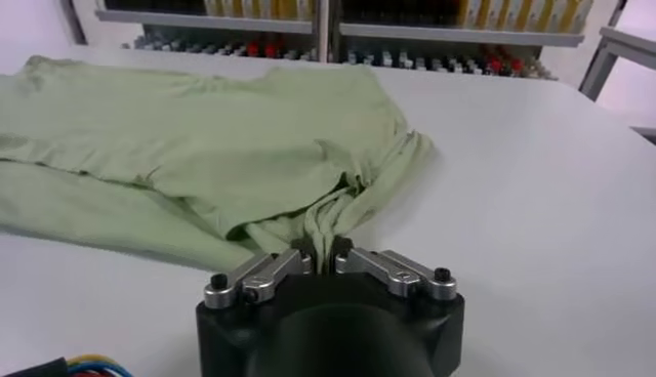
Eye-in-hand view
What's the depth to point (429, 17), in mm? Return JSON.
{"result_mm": 1184}
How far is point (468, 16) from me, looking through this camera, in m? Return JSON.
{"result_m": 1.177}
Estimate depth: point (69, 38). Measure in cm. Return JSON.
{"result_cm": 198.6}
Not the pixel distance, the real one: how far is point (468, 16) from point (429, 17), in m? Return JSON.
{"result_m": 0.136}
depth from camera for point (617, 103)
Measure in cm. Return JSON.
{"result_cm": 186.5}
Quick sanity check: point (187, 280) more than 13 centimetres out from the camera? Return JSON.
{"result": true}
